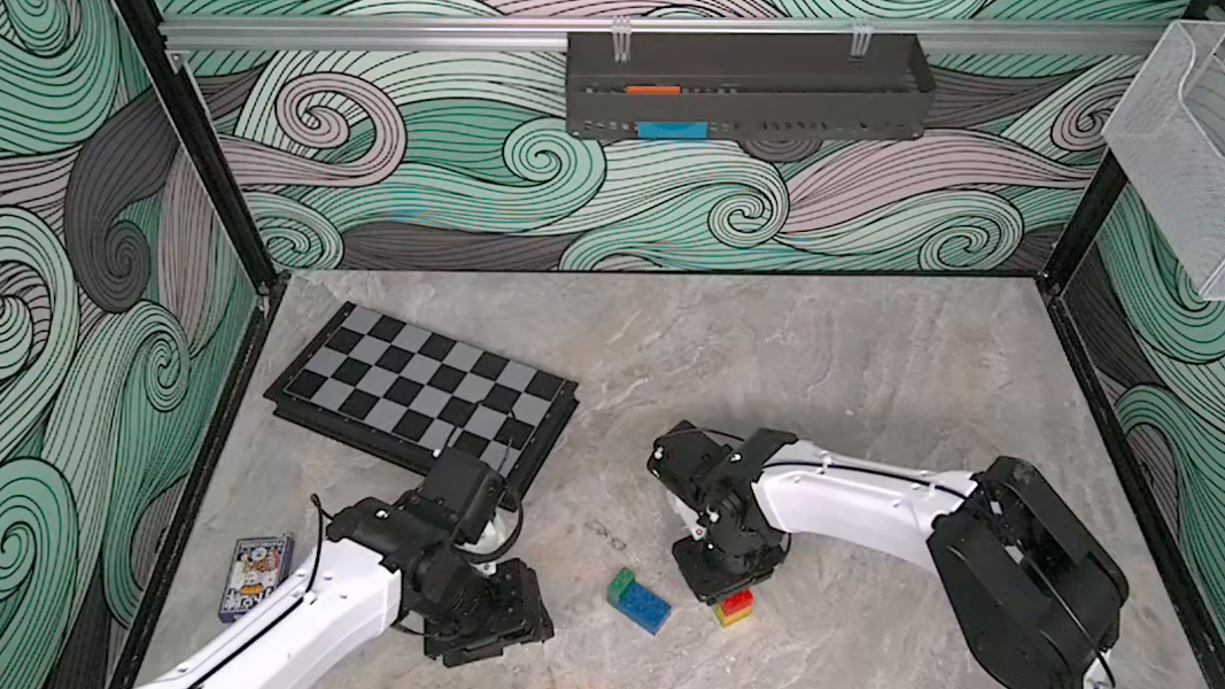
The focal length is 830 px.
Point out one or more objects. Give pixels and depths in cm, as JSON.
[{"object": "black grey chessboard", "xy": [439, 407], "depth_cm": 103.5}]
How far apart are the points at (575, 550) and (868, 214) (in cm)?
63.9
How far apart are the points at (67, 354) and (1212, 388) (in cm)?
124.5
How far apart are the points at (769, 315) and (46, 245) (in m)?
0.863
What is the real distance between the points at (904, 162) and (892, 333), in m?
0.235
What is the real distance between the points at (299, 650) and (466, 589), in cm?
20.6
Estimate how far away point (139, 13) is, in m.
0.933
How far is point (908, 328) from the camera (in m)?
1.179
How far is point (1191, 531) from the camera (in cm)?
99.7
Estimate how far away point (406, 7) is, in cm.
96.3
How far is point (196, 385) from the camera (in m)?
1.102
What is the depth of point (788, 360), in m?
1.144
